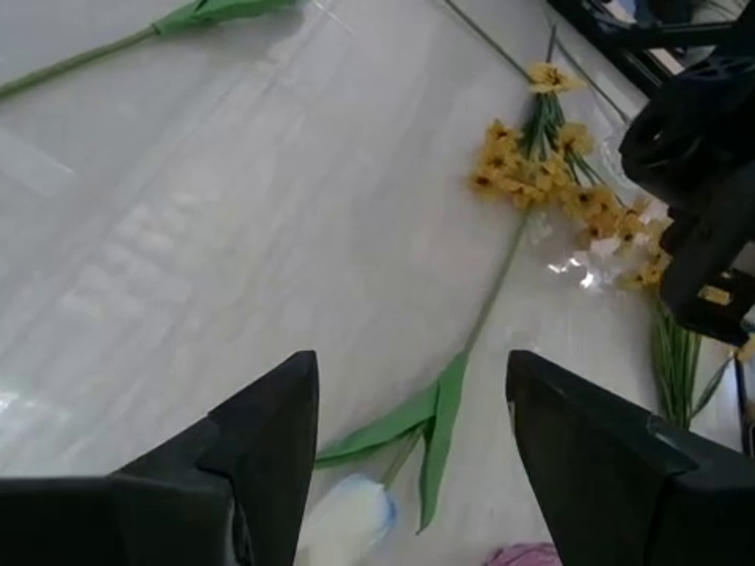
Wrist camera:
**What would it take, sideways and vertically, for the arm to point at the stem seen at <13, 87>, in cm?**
18.2 cm to the left; 6.4 cm up

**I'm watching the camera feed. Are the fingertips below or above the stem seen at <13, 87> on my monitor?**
below

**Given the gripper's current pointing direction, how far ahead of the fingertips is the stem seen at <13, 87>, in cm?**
around 16.6 cm

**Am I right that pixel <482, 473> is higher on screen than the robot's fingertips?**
no

